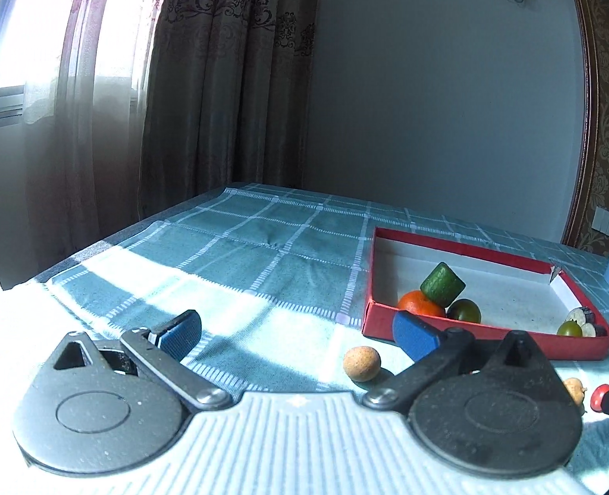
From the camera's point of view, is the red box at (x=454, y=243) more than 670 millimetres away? no
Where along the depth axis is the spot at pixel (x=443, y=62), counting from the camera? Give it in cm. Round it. about 95 centimetres
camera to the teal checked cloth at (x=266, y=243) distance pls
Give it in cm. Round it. about 38 centimetres
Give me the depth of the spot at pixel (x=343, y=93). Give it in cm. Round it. about 119 centimetres
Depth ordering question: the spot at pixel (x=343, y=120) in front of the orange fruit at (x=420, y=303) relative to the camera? no
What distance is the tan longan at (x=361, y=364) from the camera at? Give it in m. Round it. about 0.18 metres
